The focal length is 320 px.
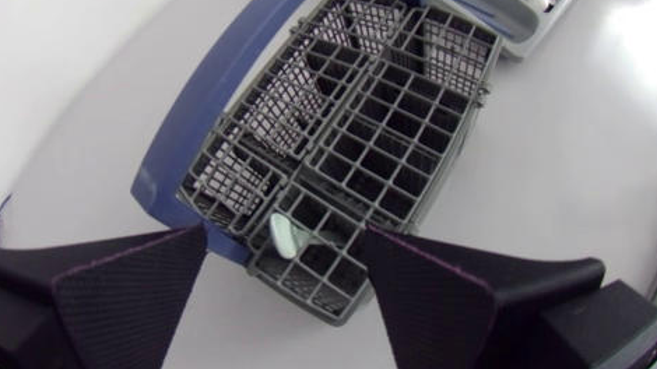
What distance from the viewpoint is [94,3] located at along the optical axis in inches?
15.98

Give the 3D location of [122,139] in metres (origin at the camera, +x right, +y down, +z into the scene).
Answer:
(-0.318, -0.064, 0.412)

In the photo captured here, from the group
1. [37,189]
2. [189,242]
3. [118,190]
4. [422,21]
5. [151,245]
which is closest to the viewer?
[151,245]

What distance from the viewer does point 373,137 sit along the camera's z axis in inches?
7.09

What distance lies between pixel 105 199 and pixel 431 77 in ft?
1.465

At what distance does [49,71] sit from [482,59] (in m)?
0.717

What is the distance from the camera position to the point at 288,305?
0.280 m

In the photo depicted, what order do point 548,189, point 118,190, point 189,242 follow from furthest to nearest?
point 118,190, point 548,189, point 189,242

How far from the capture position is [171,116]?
0.101m

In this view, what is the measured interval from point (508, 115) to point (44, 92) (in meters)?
0.795

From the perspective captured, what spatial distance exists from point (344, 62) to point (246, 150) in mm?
92

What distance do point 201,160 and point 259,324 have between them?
0.560 ft

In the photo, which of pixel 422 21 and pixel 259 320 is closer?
pixel 422 21

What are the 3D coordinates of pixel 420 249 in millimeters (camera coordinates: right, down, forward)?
(22, 16, 74)

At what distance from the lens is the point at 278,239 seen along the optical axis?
0.163 metres

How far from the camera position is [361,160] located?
180 millimetres

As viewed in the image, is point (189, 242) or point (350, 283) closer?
point (189, 242)

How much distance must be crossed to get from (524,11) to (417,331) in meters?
0.385

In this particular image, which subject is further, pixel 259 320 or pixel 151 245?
pixel 259 320

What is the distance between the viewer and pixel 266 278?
167mm

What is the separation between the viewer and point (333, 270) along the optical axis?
0.534 feet

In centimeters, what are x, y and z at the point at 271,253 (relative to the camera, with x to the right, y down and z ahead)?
(-3.1, 3.9, 17.2)

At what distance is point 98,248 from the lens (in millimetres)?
56
